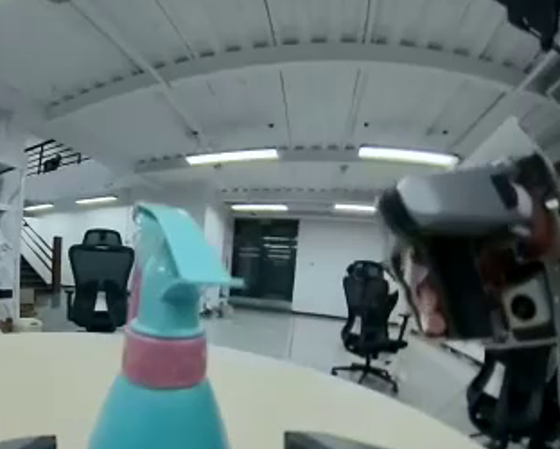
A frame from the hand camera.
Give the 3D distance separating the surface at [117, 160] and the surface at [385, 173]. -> roughly 437.5 centimetres
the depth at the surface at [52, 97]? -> roughly 235.6 centimetres
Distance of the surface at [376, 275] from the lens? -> roughly 246.0 centimetres
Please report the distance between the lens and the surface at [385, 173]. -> roughly 489.6 centimetres
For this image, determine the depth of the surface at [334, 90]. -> roughly 294.6 centimetres
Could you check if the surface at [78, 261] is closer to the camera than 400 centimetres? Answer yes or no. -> yes
